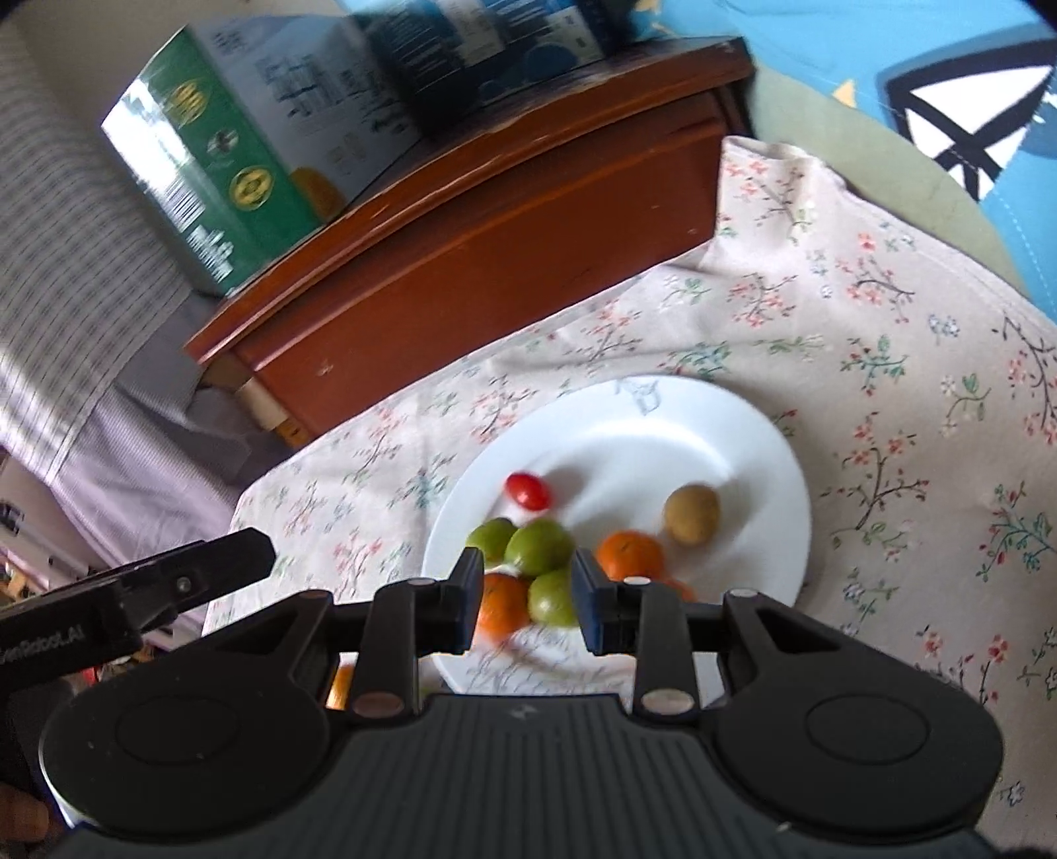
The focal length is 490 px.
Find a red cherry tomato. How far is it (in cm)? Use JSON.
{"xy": [522, 487], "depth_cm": 26.5}
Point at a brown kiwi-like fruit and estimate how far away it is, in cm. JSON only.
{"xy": [692, 508], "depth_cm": 20.3}
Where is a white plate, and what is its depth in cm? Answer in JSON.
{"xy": [611, 448], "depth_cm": 27.5}
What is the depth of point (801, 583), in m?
0.17
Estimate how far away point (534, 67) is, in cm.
39.4
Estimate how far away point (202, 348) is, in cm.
34.8
